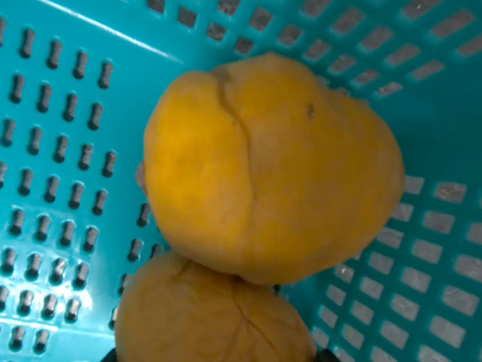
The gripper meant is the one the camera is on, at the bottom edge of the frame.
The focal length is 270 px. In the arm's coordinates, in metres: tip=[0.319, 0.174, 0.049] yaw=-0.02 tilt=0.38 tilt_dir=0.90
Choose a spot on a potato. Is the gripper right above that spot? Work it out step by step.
Potato: at (216, 332)
Going straight down, the gripper lands at: (226, 360)
Gap right in the image ≈ -0.006 m
Gap up in the image ≈ 0.020 m
Image right, in the arm's axes = (cos(yaw), sin(yaw)) = (cos(-0.02), sin(-0.02)) = (1.000, -0.020)
Image up, in the arm's axes = (-sin(yaw), cos(yaw)) = (0.020, 1.000)
Move = gap right · image right + gap up · image up = -0.006 · (1.000, -0.020) + 0.020 · (0.020, 1.000) = (-0.006, 0.020) m
New position = tip + move = (0.319, 0.174) + (-0.006, 0.020) = (0.313, 0.194) m
Distance to move = √((-0.006)² + 0.020²) = 0.021 m
Lined up (within 0.02 m)? 0.021 ≥ 0.02, so no
